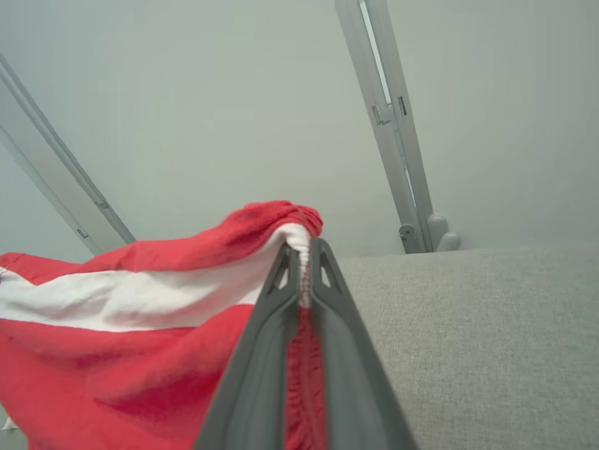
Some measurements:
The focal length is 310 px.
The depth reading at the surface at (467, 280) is 13 inches.
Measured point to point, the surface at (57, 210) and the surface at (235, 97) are 29 inches apart.
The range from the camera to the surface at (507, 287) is 12 inches.
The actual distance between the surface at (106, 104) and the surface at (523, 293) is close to 37 inches.
